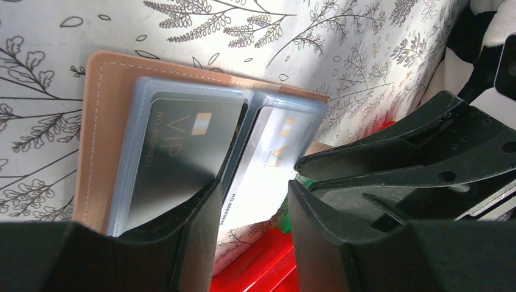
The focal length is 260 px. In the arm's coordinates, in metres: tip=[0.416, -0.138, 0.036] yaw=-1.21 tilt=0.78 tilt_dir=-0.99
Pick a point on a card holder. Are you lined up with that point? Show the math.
Card holder: at (115, 69)
Going straight down, the gripper lands at: (243, 172)
Gap right in the picture ≈ -0.045 m
Gap up in the picture ≈ 0.075 m
Picture right, in the arm's axes = (cos(yaw), sin(yaw)) = (cos(-1.21), sin(-1.21)) = (0.353, -0.936)
Picture up, in the arm's axes = (-sin(yaw), cos(yaw)) = (0.936, 0.353)
Move = gap right · picture right + gap up · picture up = -0.045 · (0.353, -0.936) + 0.075 · (0.936, 0.353) = (0.054, 0.069) m
Goal = tip + move = (0.416, -0.138) + (0.054, 0.069) = (0.470, -0.069) m
Distance to move = √(0.054² + 0.069²) = 0.088 m
Lined up (within 0.02 m)? 0.088 ≥ 0.02, so no
